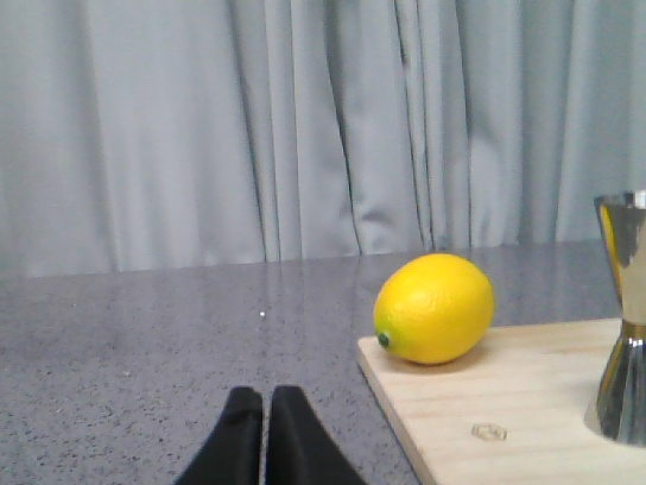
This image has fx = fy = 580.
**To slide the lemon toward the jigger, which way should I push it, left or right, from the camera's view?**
right

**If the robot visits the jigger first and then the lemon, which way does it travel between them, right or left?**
left

